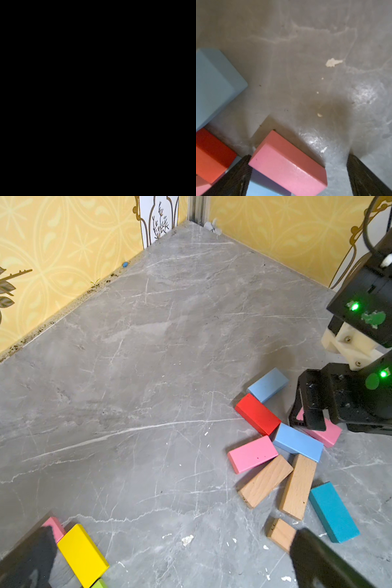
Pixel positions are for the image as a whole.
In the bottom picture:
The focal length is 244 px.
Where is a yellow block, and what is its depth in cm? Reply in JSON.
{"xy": [82, 554], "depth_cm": 28.1}
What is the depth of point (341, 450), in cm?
34.1
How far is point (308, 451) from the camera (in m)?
0.325
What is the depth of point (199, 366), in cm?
40.6
